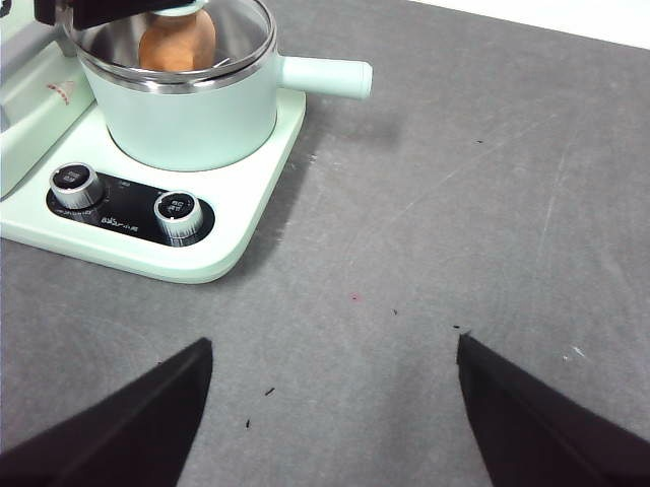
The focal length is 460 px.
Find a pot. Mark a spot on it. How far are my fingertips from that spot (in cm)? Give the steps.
Where the fingertips would meet: pixel (336, 351), depth ~ 12.3 cm
Pot: pixel (204, 119), depth ~ 35.2 cm
Ahead = object depth - fingertip depth = 35.2 - 12.3 = 22.9 cm
Right of the fingertips ~ -9.9 cm
Down from the fingertips ~ -12.4 cm
Total distance = sqrt(ahead**2 + right**2 + down**2) = sqrt(22.9**2 + (-9.9)**2 + (-12.4)**2) = 27.9 cm
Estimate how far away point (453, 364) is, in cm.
37.0
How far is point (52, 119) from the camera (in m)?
0.39
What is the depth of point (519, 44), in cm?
66.2
